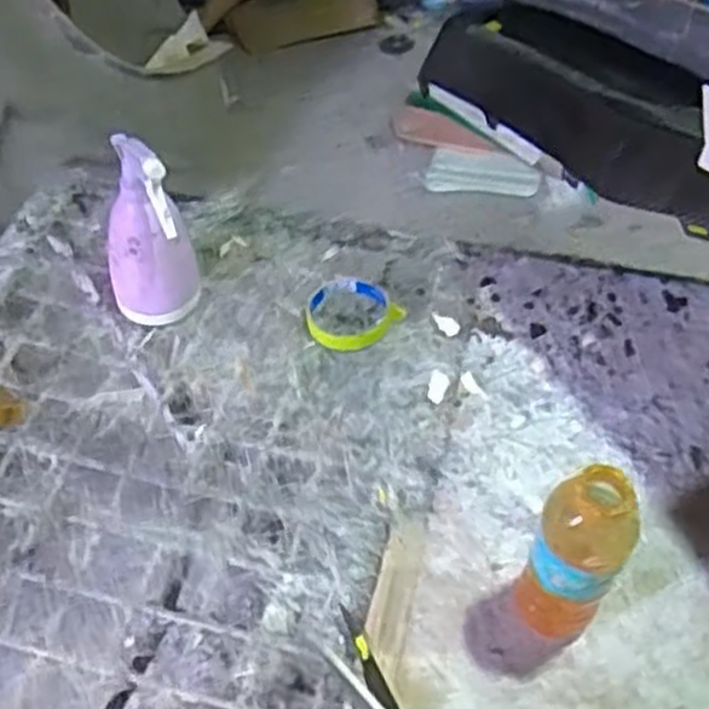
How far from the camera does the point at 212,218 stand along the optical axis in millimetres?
964

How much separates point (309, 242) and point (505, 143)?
4.049ft

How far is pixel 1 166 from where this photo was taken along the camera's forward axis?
162.6cm

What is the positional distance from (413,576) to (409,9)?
83.84 inches

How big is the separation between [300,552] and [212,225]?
0.39 metres

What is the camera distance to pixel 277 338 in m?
0.87

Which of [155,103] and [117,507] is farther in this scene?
[155,103]

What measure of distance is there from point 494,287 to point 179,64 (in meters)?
1.26

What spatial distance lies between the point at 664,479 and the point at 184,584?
1.348 feet

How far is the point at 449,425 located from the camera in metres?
0.80

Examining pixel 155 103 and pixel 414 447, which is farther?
pixel 155 103

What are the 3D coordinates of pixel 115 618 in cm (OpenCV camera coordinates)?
(-18.8, 20.8, 70.8)

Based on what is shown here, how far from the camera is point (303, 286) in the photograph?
0.90 m

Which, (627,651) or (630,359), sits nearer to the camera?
(627,651)

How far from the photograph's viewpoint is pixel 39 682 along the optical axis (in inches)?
26.67

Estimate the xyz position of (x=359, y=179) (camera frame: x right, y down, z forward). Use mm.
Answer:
(13, -427, 2150)

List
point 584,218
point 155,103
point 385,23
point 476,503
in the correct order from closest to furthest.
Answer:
point 476,503 < point 155,103 < point 584,218 < point 385,23

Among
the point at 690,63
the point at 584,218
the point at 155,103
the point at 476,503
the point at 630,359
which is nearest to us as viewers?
the point at 690,63

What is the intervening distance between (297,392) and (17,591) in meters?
0.29

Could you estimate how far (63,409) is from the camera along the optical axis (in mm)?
821

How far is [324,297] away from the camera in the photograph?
0.89 metres

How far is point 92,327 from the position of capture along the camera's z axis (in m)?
0.88

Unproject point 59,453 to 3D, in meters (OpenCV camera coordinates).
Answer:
(-0.262, 0.087, 0.794)
